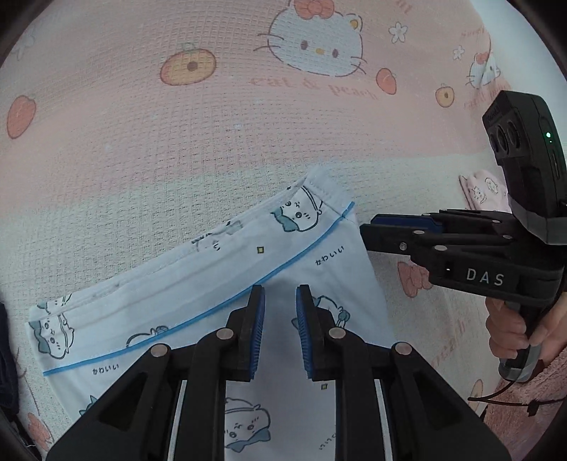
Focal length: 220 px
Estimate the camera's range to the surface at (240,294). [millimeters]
~119mm

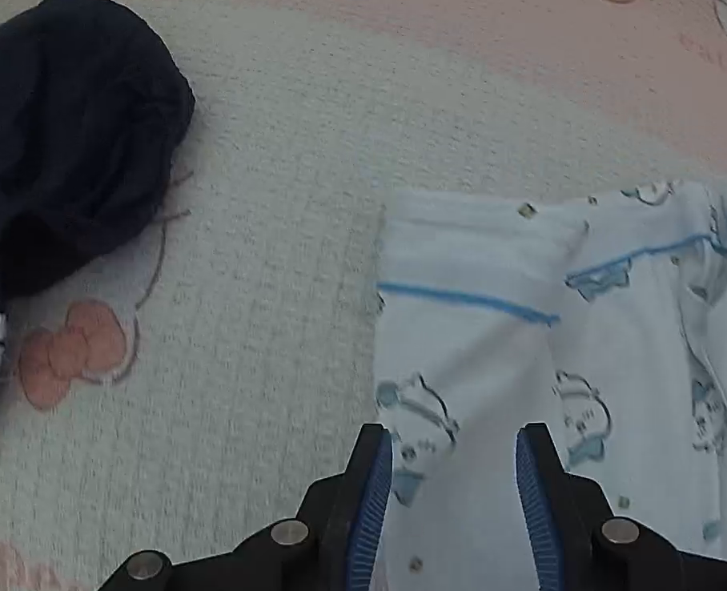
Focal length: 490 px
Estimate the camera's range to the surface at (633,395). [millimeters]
~163mm

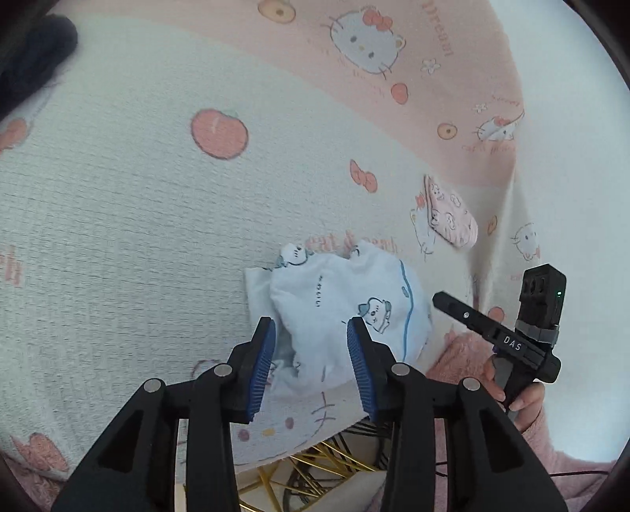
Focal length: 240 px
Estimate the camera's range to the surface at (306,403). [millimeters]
~168mm

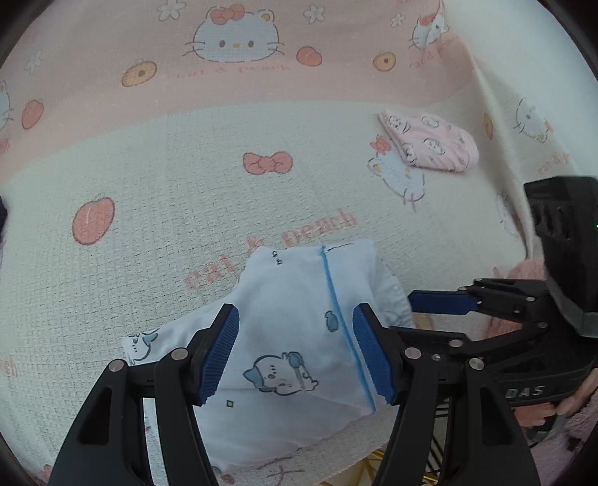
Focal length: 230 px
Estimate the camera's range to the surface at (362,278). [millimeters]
~141mm

